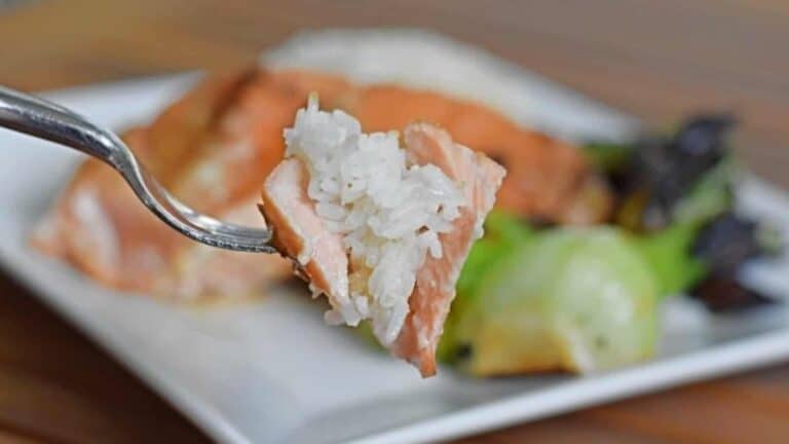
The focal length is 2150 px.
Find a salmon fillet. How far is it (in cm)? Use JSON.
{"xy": [250, 149], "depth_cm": 57.3}
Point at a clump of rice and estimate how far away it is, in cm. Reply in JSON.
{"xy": [373, 212], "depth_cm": 40.8}
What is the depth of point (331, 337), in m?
0.536
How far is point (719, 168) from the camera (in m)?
0.604
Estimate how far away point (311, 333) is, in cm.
53.7
